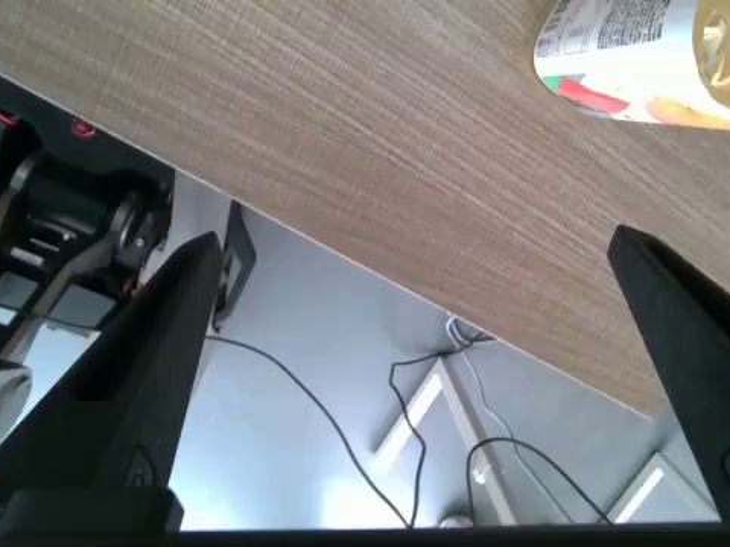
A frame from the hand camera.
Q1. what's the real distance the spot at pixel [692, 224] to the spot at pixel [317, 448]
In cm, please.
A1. 118.1

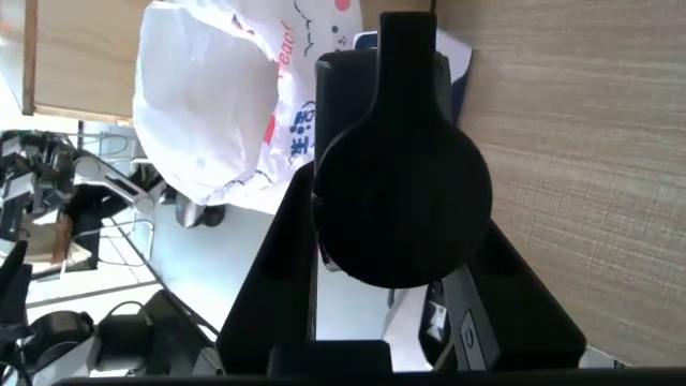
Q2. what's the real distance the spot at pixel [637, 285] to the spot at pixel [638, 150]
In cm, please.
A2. 9.5

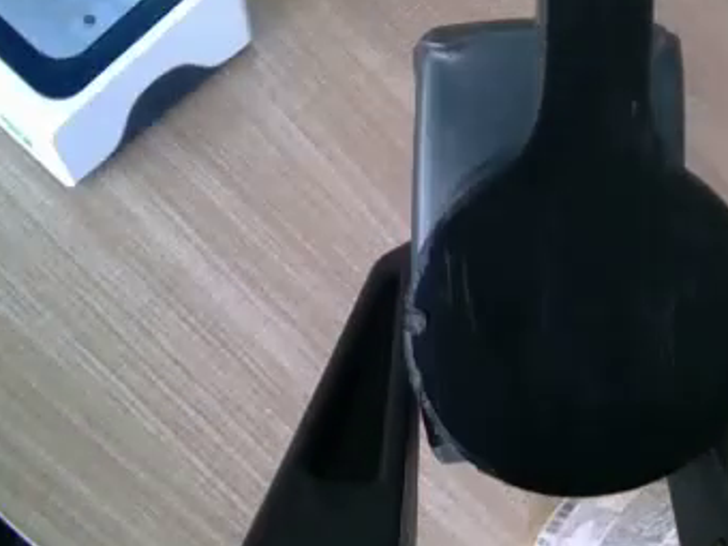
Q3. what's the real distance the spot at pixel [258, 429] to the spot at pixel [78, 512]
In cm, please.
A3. 8.0

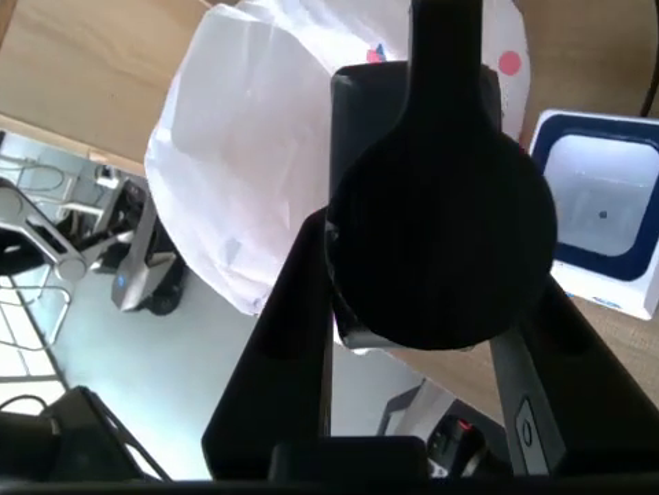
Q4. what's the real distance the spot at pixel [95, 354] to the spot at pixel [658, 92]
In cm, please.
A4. 267.3

